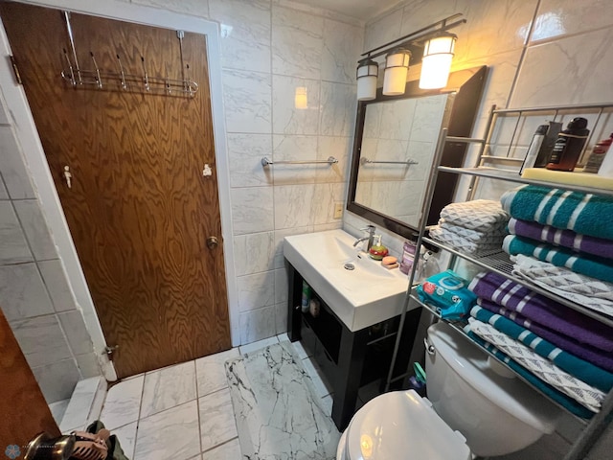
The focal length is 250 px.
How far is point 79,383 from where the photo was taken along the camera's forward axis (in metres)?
1.46

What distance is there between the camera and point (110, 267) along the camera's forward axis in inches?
53.0

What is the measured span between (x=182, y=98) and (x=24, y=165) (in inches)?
27.7

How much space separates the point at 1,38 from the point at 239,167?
3.17 feet

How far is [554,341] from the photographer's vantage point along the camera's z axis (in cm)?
62

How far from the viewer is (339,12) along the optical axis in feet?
4.44

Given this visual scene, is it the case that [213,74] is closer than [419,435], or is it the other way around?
[419,435]

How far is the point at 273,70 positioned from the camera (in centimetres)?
133

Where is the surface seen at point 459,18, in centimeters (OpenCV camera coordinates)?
(61, -84, 99)

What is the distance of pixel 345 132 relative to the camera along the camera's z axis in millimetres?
1610

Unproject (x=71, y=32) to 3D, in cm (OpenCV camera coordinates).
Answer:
(-93, -78, 100)

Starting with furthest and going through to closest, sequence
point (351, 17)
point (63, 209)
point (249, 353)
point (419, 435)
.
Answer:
point (249, 353), point (351, 17), point (63, 209), point (419, 435)

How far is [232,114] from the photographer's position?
4.33 feet

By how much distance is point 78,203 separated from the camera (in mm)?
1197

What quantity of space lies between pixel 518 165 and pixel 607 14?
1.34 feet

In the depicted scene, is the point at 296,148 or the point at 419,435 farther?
the point at 296,148

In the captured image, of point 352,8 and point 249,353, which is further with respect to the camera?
point 249,353

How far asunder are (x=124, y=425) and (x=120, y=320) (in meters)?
0.55

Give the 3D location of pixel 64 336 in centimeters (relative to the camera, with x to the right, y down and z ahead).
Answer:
(-130, 57, 135)

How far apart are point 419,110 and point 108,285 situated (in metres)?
1.85

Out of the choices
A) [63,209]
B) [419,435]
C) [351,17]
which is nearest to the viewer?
[419,435]

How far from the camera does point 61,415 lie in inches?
54.1

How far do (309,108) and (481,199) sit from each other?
3.33 ft
